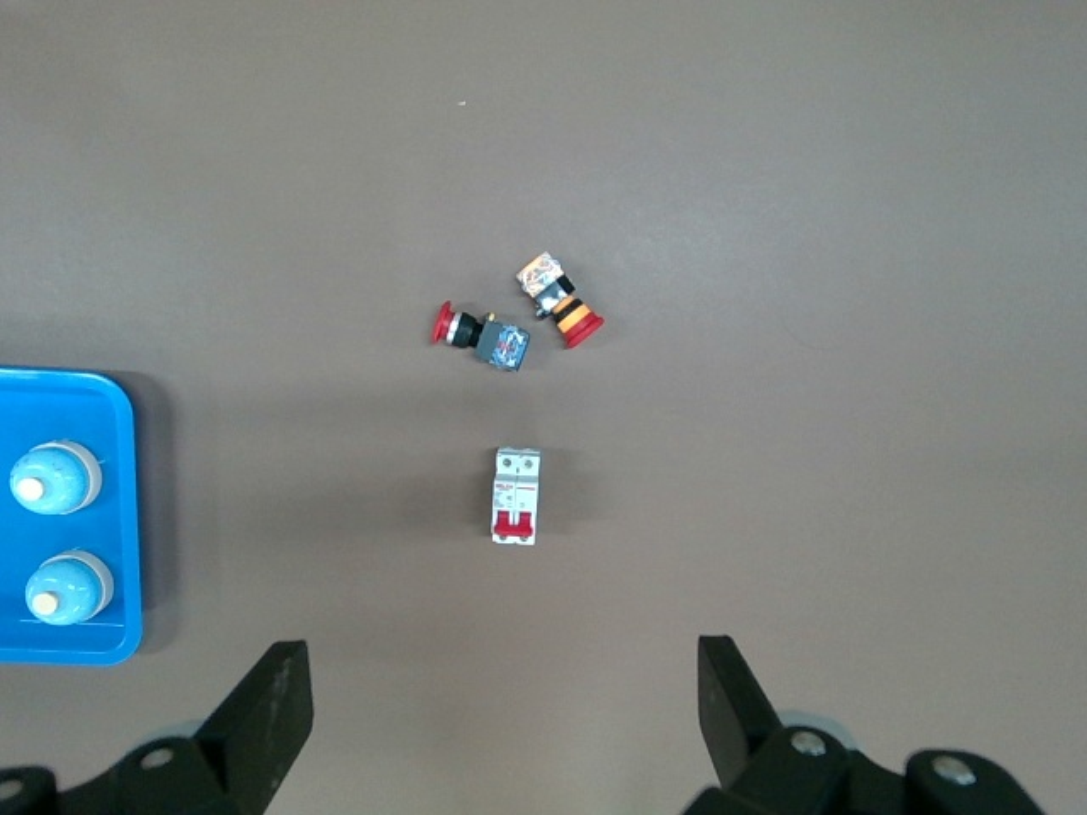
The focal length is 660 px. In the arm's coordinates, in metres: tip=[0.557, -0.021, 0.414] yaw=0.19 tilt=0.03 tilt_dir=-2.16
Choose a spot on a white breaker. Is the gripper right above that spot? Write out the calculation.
White breaker: pixel (515, 466)
Spot straight below the gripper: (540, 412)
Offset right in the image ~ -0.020 m
Offset up in the image ~ -0.038 m
Image right, in the arm's axes = (cos(yaw), sin(yaw)) = (cos(0.19), sin(0.19)) = (0.982, 0.189)
Image up, in the arm's axes = (-sin(yaw), cos(yaw)) = (-0.189, 0.982)
Move = offset right * image right + offset up * image up = -0.020 * (0.982, 0.189) + (-0.038) * (-0.189, 0.982) = (-0.012, -0.041) m
Goal = tip + move = (0.557, -0.021) + (-0.012, -0.041) = (0.545, -0.062) m
Distance to move = sqrt((-0.012)**2 + (-0.041)**2) = 0.043 m
Lined up (within 0.02 m)? 0.043 >= 0.02, so no
